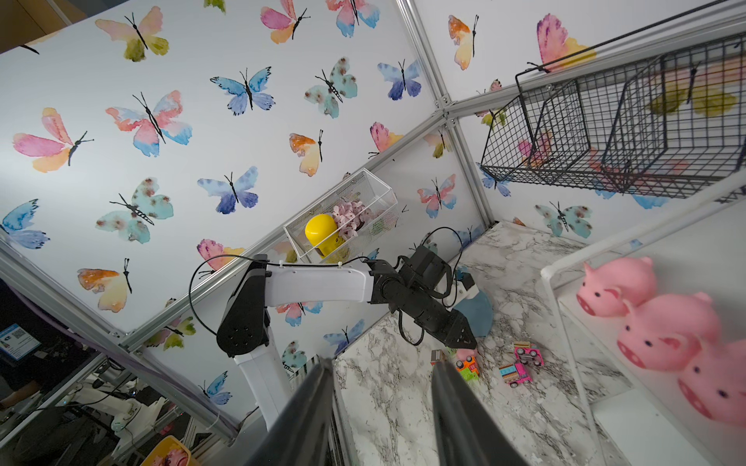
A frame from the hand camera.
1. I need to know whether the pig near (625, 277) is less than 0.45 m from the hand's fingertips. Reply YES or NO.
YES
